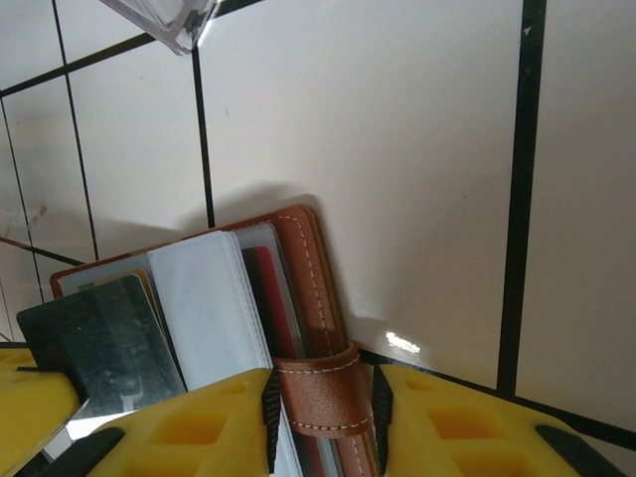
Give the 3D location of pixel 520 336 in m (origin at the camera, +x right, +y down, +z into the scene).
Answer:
(0.043, 0.020, 0.084)

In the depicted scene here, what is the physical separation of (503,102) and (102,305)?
0.146 meters

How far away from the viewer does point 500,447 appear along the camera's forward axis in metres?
0.058

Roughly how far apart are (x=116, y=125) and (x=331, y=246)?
4.66 inches

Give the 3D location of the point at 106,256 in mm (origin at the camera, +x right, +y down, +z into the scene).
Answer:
(-108, 7, 199)

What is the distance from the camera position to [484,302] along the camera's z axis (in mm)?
87

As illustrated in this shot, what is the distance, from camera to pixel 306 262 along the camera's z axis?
0.360 ft

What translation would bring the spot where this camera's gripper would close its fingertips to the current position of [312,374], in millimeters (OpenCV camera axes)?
(-3, 1, 14)

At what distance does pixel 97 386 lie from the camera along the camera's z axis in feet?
0.501

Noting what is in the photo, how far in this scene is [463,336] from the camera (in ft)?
0.300

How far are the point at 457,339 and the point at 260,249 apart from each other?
5.7 cm

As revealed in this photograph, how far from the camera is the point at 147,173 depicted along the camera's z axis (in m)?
0.159

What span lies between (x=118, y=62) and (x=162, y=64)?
0.031 metres

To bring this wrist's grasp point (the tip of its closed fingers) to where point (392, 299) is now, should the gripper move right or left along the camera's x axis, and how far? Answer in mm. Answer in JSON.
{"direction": "right", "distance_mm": 17}

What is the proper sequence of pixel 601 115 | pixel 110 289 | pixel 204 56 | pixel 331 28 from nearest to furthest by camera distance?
pixel 601 115 < pixel 331 28 < pixel 204 56 < pixel 110 289

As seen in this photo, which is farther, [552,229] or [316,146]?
[316,146]

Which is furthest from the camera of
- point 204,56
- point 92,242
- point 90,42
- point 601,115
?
point 92,242

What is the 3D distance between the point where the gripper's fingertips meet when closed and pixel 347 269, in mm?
31

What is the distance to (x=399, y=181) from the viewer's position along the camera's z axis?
0.093m

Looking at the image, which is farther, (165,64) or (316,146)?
(165,64)

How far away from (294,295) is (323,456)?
5.1 cm

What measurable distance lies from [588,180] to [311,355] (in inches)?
3.17

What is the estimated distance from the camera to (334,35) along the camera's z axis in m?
0.096

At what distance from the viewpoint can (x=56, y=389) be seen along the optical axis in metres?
0.148

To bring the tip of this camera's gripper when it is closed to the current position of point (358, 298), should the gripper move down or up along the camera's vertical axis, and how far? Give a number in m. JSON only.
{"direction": "up", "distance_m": 0.019}

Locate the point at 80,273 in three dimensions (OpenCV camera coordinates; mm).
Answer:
(-107, 14, 176)

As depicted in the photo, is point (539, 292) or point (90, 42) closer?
point (539, 292)
